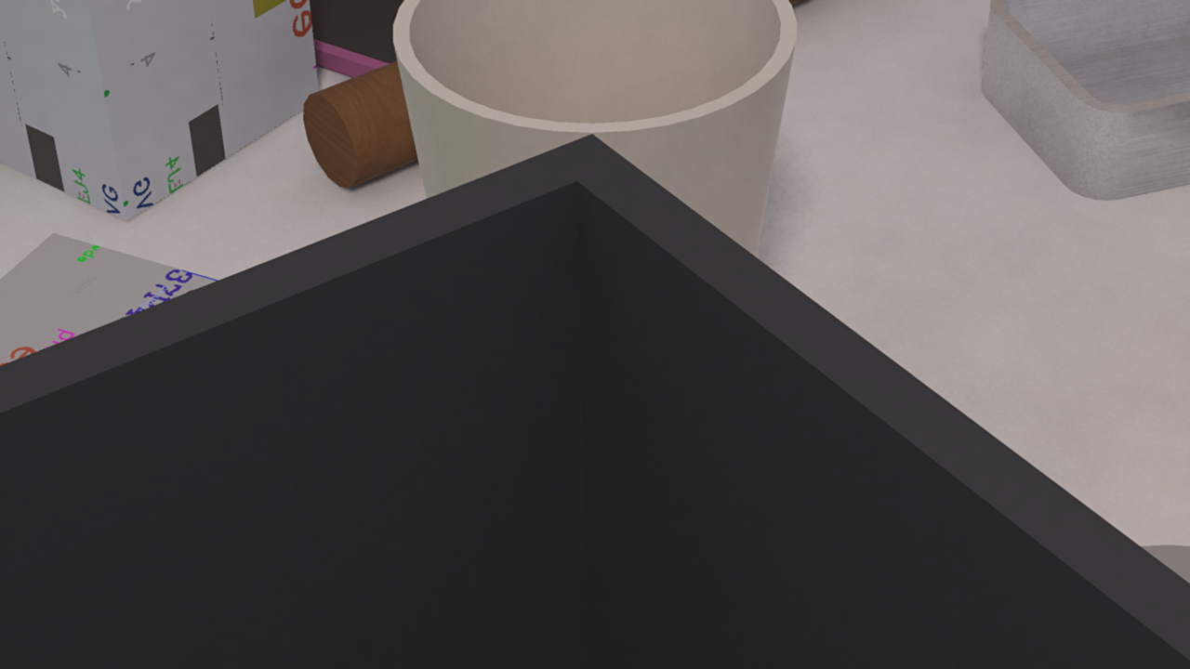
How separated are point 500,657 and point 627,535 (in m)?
0.026

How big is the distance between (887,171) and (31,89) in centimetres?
21.3

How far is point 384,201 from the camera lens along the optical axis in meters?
0.541

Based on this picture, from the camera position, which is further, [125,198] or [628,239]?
[125,198]

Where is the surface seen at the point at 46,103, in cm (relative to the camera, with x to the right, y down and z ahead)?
(-13.3, -5.6, 52.9)

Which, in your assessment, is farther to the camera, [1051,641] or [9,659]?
[9,659]

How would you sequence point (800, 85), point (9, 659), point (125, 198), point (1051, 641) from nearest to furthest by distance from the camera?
point (1051, 641) → point (9, 659) → point (125, 198) → point (800, 85)

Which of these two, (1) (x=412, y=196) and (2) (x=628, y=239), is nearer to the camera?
(2) (x=628, y=239)

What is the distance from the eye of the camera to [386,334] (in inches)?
9.31

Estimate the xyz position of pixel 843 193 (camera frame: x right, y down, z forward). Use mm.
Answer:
(62, -35, 541)

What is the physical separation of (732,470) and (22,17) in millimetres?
330

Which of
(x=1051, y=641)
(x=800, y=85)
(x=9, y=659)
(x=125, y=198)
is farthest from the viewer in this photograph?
(x=800, y=85)

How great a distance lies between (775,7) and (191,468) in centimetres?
21.3

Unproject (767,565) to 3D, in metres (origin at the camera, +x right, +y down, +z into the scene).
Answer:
(0.019, 0.025, 0.238)

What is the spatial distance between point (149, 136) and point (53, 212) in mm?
33

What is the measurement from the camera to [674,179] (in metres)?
0.390

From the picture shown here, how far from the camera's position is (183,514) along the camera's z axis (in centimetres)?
23.2

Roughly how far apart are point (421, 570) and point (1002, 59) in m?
0.342

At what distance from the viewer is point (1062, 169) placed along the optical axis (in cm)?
54.3

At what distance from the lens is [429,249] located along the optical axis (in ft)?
0.767

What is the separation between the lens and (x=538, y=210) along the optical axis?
0.241 metres

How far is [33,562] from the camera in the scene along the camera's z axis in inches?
8.79

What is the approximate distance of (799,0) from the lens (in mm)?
609
